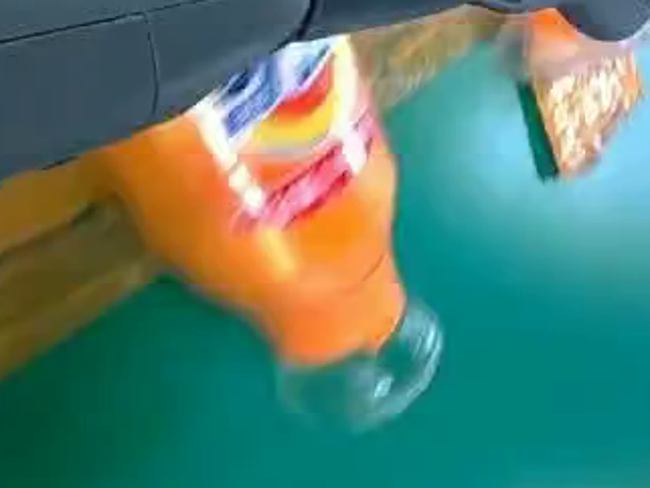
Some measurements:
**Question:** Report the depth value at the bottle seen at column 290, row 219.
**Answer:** Roughly 25.3cm

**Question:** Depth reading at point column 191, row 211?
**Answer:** Roughly 24.6cm

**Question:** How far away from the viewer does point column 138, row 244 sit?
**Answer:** Roughly 29.7cm

